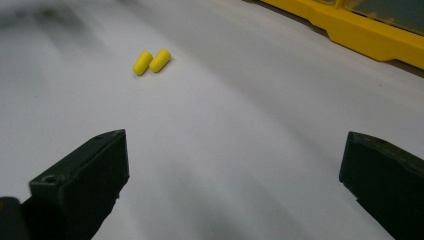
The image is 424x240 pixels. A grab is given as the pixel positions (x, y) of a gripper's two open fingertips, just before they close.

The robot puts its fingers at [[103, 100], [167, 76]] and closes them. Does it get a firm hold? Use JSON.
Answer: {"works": false, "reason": "misses"}

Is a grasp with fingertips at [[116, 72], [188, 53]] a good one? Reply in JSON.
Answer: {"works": true}

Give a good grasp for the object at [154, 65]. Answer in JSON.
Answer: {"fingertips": [[123, 76], [182, 56]]}

